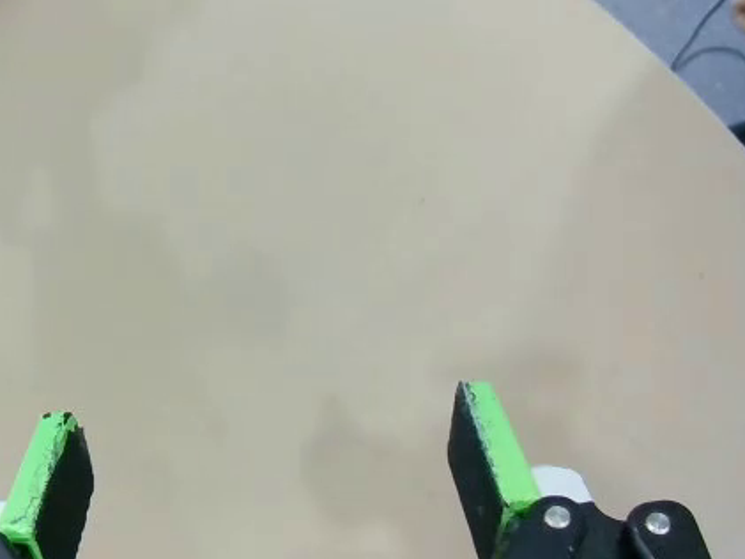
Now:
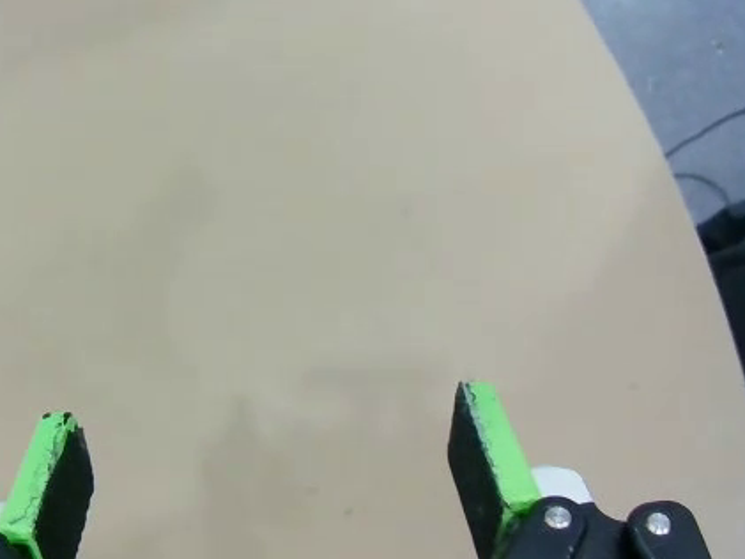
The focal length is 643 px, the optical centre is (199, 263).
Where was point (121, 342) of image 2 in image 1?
[200, 419]
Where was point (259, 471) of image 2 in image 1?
[367, 495]
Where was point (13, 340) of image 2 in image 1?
[102, 451]
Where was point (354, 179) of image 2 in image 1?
[360, 189]
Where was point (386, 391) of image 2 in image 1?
[461, 376]
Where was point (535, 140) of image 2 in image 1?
[514, 82]
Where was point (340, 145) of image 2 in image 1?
[335, 163]
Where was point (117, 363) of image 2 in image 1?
[203, 440]
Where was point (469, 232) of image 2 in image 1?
[485, 195]
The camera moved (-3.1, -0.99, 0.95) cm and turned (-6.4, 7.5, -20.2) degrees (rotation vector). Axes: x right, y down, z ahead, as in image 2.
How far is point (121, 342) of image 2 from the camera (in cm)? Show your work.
Same point in image 1: (200, 419)
Lens distortion: small
With the camera's turn undone = (200, 419) rotated by (6.4, -7.5, 20.2) degrees = (76, 324)
Shift in x = 76 − 121 = -45 px
Pixels from centre = 76 − 199 = -123 px
Depth = (focal length × move right − pixels from centre × move ahead) ÷ shift = (643 × (-3.1) − (-123) × 0.95) ÷ (-45) = (-1993.3 − (-116.85)) ÷ (-45) = -1876.45 ÷ (-45) = 41.7 cm
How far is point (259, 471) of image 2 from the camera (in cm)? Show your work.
Same point in image 1: (367, 495)
Lens distortion: too large to triangulate
Estimated depth ≈ 39.0 cm
